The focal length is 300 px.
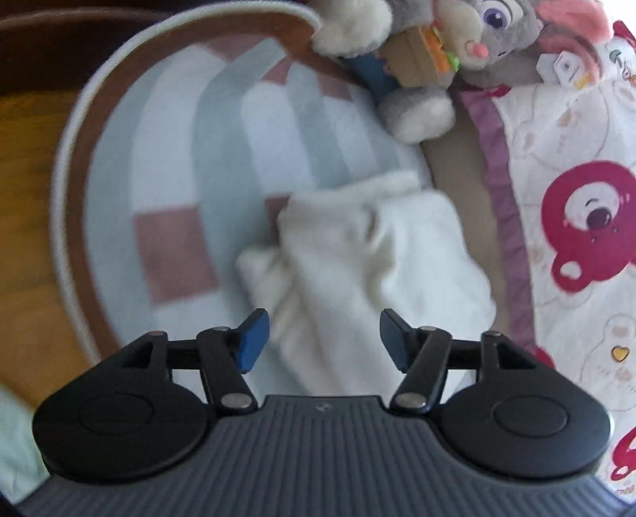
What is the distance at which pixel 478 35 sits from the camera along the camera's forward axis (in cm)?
27.2

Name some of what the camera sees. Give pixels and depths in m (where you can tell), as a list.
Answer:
- plush rabbit (457, 48): 0.296 m
- rug (171, 159): 0.177 m
- white garment (358, 255)
- wooden floor (24, 167)

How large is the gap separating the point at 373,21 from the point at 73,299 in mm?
351

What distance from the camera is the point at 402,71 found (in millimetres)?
342

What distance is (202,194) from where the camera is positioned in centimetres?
19.6

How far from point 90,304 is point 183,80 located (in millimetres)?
148

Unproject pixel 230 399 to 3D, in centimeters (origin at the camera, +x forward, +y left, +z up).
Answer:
(6.2, 2.2, -3.6)

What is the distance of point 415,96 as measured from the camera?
1.196ft

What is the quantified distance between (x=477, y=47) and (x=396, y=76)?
0.417ft

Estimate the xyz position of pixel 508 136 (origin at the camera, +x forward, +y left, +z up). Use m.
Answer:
(0.352, -0.274, 0.166)

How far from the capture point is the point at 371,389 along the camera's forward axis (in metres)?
0.18

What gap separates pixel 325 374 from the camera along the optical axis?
0.624 feet

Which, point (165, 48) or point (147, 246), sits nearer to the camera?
point (165, 48)

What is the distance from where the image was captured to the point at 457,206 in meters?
0.51

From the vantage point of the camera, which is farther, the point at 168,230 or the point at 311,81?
the point at 311,81

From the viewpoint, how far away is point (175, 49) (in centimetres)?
12.5

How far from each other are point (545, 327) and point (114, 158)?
0.62 metres

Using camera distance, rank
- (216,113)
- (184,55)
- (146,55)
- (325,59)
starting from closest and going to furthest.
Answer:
(146,55), (184,55), (216,113), (325,59)
